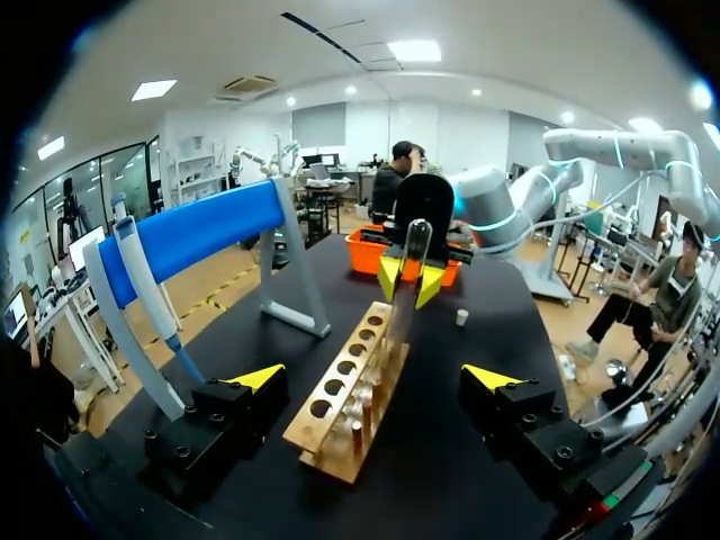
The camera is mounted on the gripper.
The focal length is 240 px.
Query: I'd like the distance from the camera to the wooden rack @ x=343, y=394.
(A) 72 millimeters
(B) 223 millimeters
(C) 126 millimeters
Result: (B) 223 millimeters
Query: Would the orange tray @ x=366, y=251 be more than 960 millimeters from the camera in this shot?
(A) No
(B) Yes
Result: (A) No
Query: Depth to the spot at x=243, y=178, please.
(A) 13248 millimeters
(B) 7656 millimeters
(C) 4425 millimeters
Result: (C) 4425 millimeters
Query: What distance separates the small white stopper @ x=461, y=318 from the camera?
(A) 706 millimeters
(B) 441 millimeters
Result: (B) 441 millimeters
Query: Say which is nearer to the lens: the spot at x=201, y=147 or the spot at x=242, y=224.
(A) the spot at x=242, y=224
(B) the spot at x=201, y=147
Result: (A) the spot at x=242, y=224
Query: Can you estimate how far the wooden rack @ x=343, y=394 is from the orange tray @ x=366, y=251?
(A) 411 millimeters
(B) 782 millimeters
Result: (A) 411 millimeters
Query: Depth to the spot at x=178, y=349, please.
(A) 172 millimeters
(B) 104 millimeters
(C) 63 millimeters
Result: (A) 172 millimeters
